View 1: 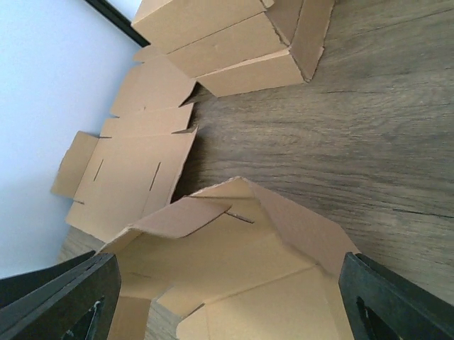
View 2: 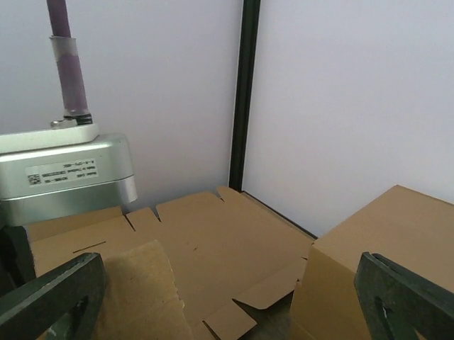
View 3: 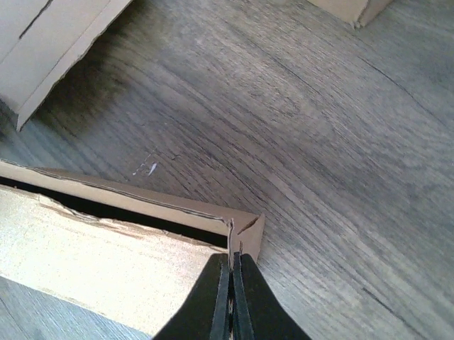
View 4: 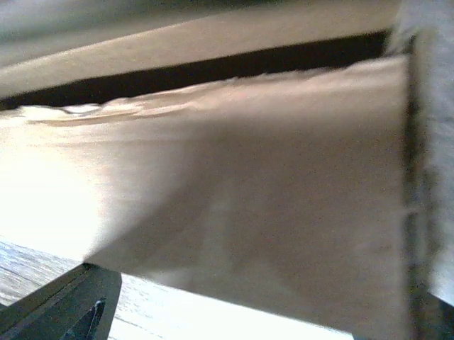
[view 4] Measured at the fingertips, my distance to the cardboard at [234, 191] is 6.5 cm.
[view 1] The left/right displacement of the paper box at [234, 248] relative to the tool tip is 0.5 cm right.
